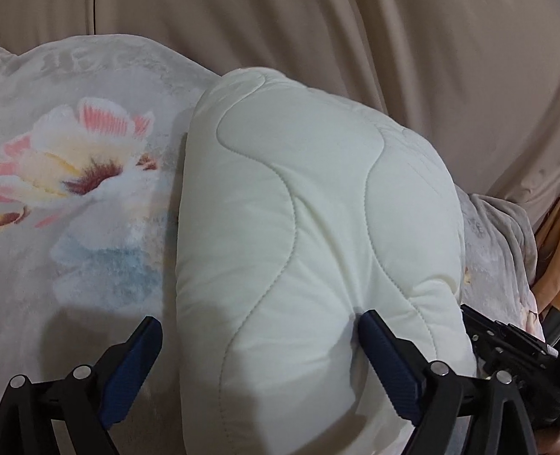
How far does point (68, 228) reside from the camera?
14.6cm

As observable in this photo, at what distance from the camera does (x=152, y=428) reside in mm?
91

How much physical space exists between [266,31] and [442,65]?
29.8 cm

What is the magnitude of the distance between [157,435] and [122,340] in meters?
0.06

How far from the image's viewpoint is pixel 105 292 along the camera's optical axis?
0.433ft

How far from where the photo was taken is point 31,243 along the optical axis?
0.12m

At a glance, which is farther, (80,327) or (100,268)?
(100,268)

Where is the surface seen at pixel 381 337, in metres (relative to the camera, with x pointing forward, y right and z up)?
(0.092, 0.041, -0.042)

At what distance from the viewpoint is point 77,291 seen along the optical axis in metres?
0.12

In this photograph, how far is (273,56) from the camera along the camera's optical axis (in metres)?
0.34

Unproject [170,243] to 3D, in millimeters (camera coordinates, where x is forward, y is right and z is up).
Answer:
(183, -81, -11)

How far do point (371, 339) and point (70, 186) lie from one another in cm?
23.7

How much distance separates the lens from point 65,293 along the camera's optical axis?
0.12 m

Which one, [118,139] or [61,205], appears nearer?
[61,205]

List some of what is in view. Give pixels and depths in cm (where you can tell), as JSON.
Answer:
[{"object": "beige curtain", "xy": [301, 29], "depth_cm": 30.0}, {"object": "cream quilted jacket", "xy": [301, 242], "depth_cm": 11.5}, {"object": "grey floral blanket", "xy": [24, 263]}]

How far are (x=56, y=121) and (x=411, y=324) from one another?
1.150 feet

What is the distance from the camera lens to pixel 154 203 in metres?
0.20

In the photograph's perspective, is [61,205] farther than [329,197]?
Yes
